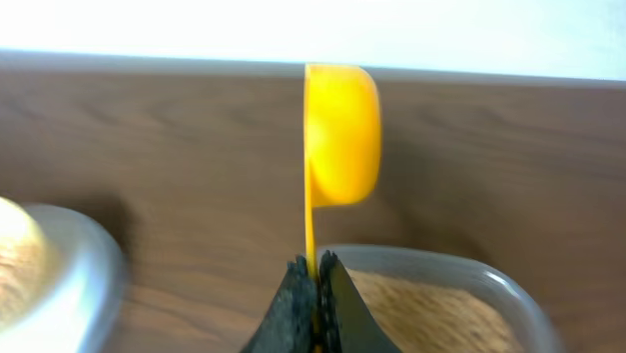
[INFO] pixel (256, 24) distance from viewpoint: 16.1 inches
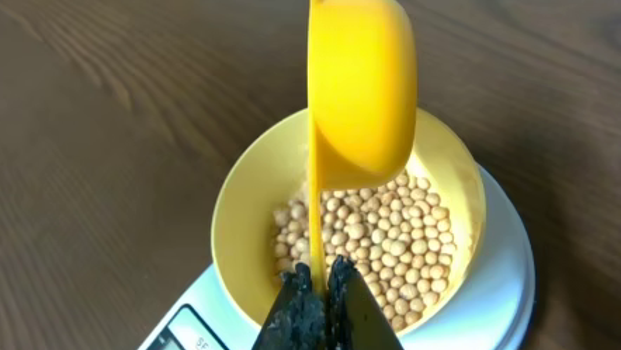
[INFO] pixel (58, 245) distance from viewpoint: 13.6 inches
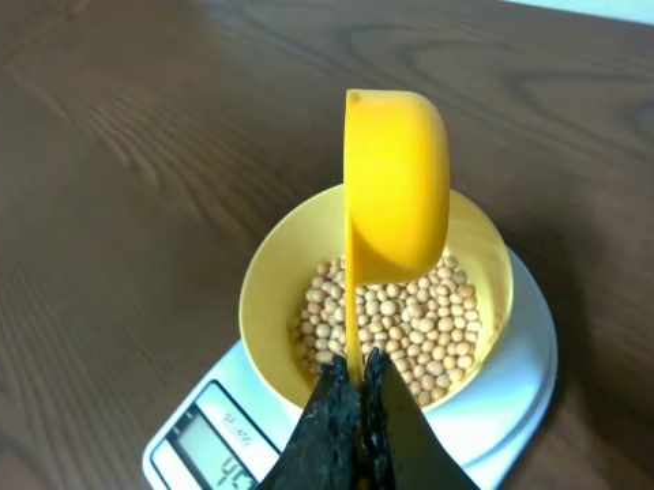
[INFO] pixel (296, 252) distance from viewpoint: 9.1 inches
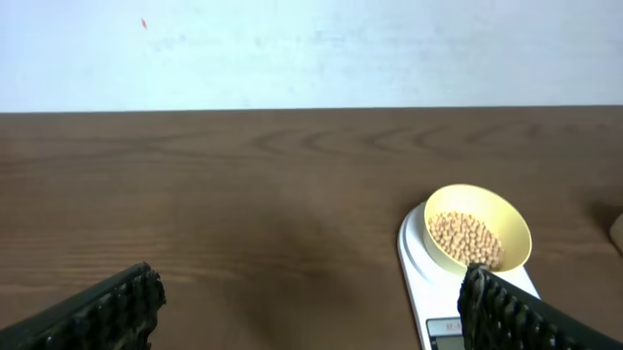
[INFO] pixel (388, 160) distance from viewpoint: 21.3 inches
